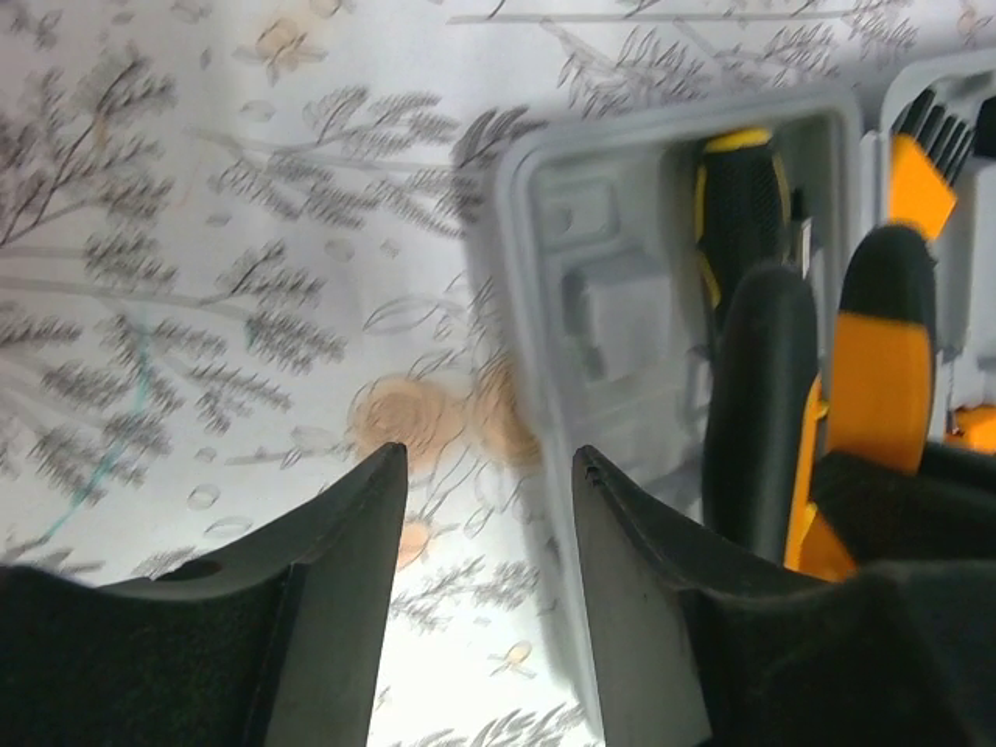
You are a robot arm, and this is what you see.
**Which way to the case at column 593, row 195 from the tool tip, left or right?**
Right

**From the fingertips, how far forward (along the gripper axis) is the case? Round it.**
7 cm

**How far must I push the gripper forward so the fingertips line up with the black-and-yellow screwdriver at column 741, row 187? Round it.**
7 cm

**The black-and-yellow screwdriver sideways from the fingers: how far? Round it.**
7 cm to the right

